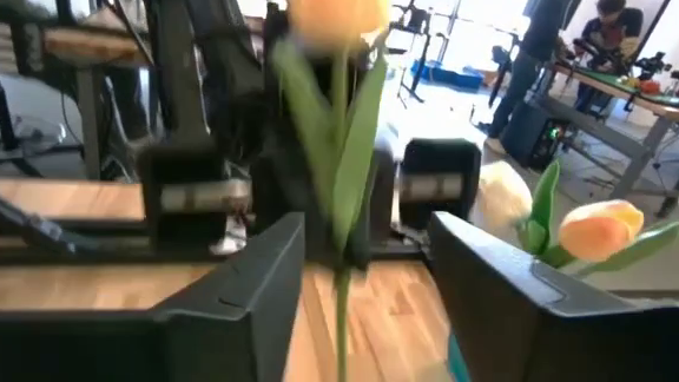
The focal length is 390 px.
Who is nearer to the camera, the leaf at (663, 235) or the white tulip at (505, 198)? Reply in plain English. Comparing how far the leaf at (663, 235) and the white tulip at (505, 198) are from the camera, the nearer is the white tulip.
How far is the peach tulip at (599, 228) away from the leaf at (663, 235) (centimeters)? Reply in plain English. The distance from the peach tulip at (599, 228) to the leaf at (663, 235) is 13.1 cm.
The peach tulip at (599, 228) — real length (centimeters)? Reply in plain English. Based on the photo, the length of the peach tulip at (599, 228) is estimated at 4.4 cm.
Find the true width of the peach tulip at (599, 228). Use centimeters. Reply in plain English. The width across the peach tulip at (599, 228) works out to 3.0 cm.
